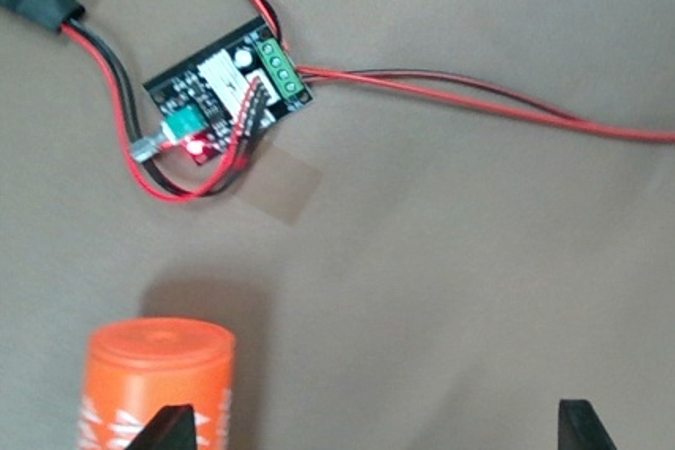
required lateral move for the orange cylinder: Left
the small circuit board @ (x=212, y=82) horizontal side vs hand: Left
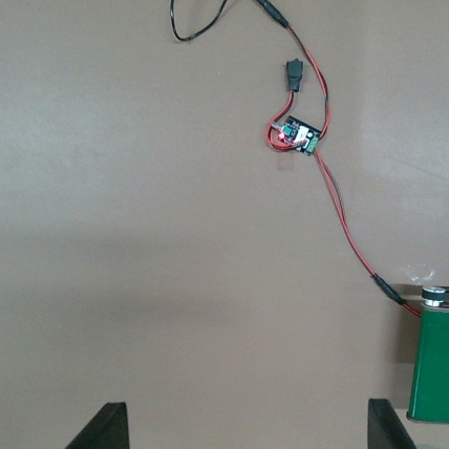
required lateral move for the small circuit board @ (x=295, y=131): Right
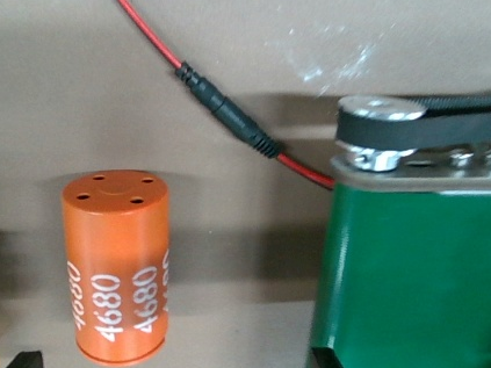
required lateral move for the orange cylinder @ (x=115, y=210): Left
